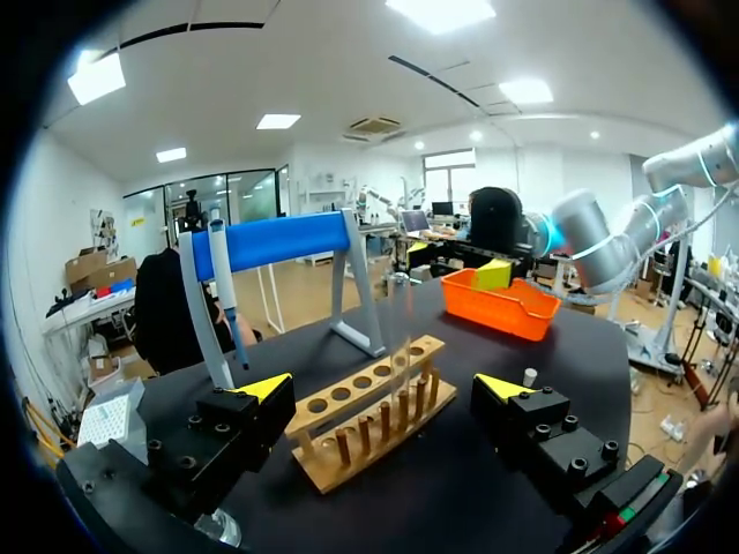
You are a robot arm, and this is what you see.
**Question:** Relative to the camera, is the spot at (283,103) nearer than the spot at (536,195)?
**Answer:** Yes.

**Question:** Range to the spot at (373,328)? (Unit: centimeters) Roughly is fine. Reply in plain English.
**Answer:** Estimated at 45cm.

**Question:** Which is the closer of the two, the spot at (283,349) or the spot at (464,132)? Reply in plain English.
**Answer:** I'd say the spot at (283,349).

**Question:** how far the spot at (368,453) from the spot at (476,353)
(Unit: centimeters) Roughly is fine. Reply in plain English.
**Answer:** The distance is about 29cm.

